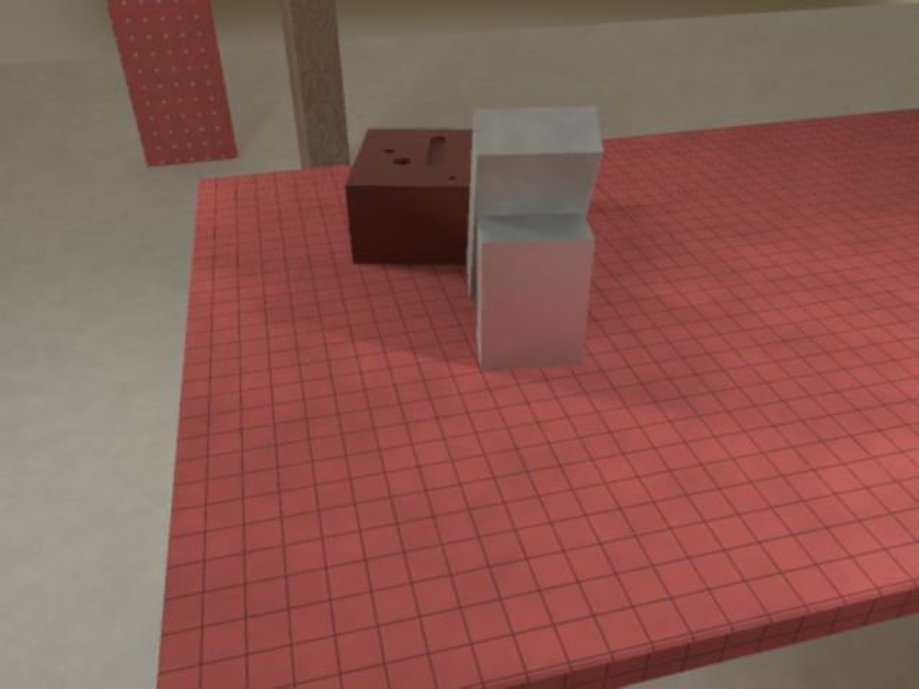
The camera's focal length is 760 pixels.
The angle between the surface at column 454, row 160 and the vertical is 90°.
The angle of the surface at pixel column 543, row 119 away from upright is 62°.
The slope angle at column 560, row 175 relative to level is 62°.
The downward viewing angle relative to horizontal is 35°.
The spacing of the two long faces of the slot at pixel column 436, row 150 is 0.016 m.
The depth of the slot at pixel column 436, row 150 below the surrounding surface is 0.005 m.
